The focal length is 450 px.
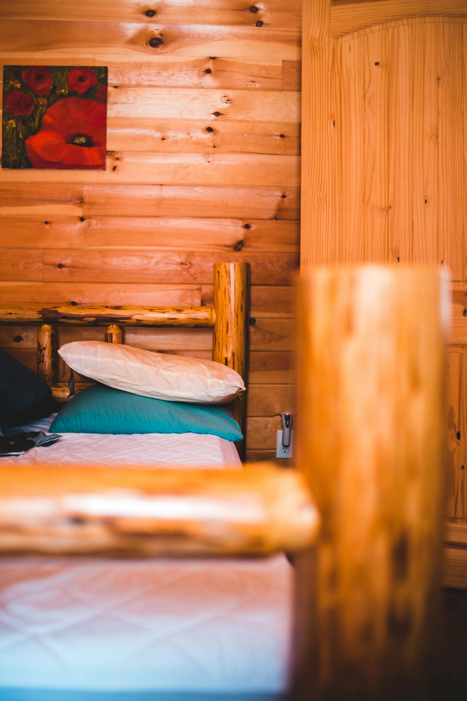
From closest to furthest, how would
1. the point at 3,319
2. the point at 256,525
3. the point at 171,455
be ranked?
the point at 256,525 → the point at 171,455 → the point at 3,319

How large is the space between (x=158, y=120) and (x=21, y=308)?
1046 mm

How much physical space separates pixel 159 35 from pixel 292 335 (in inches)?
58.4

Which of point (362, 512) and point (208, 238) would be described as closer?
point (362, 512)

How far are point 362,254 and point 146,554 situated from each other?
5.26 ft

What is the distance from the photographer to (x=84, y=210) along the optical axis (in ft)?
6.77

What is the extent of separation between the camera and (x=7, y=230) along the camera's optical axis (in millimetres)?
2061

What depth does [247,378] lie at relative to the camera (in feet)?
6.69

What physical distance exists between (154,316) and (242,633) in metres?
1.51

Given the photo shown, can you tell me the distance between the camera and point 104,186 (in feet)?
6.76

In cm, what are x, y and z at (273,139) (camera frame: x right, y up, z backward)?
(19, 98, -208)

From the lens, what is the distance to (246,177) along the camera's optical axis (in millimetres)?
2084

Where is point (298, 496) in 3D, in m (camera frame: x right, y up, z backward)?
(0.06, -0.13, -0.41)

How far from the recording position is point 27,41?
6.61 feet

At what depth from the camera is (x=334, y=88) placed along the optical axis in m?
1.77

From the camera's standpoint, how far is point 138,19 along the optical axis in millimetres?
2020

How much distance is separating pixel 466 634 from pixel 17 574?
1.32 meters

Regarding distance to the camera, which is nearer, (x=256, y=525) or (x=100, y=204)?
(x=256, y=525)

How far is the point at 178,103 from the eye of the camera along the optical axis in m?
2.05

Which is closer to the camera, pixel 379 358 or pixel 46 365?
pixel 379 358

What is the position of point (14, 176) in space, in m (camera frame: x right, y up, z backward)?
(-1.00, 0.80, -2.05)

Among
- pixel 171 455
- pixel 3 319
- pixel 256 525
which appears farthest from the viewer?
pixel 3 319

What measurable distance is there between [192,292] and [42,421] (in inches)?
33.6
